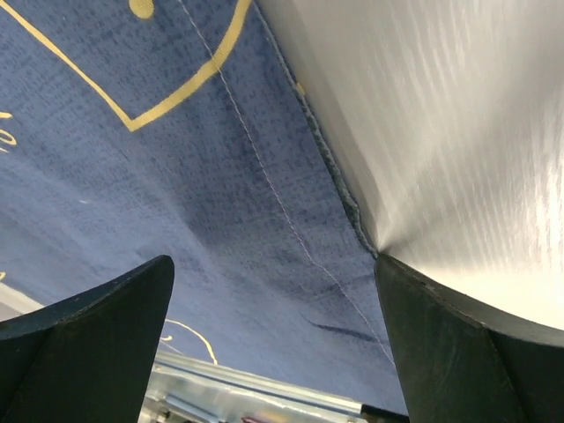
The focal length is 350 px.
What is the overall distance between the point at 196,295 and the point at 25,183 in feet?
0.407

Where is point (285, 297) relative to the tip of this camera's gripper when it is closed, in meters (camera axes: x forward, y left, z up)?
(0.041, -0.005, -0.025)

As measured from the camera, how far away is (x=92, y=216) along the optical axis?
0.199m

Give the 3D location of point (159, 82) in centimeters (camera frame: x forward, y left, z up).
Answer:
(10.6, 3.8, 4.1)

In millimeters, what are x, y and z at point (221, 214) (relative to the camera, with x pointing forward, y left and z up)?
(148, 26, 0)

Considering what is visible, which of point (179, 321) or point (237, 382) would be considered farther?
point (237, 382)

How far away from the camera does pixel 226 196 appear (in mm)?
137

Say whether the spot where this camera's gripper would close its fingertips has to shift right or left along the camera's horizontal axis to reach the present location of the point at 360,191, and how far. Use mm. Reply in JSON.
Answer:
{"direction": "right", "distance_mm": 31}

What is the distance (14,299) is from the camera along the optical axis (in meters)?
0.589

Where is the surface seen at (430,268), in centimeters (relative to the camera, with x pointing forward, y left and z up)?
(13.9, -6.0, -2.2)

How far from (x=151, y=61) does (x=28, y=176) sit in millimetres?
139

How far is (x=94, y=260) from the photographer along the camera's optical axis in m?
0.265

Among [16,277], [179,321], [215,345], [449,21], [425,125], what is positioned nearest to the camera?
[449,21]

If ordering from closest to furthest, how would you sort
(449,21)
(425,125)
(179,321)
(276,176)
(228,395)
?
(449,21) → (425,125) → (276,176) → (179,321) → (228,395)

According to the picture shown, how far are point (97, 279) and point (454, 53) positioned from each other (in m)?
0.317

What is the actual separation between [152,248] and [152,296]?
85 millimetres

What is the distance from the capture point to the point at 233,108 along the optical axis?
0.104m

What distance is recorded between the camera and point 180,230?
17.2 centimetres

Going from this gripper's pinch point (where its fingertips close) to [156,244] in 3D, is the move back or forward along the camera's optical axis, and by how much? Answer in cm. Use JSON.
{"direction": "forward", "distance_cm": 4.8}

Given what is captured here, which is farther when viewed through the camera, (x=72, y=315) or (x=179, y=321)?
(x=179, y=321)

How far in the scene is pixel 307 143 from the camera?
10.6 cm

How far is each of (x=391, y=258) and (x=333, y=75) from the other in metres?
0.078

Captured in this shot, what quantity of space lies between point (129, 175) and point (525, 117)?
0.144 meters

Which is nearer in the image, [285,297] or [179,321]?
[285,297]

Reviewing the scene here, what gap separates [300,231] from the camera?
138 mm

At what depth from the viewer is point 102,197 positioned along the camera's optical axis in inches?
6.96

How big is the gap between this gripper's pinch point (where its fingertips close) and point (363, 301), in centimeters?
5.1
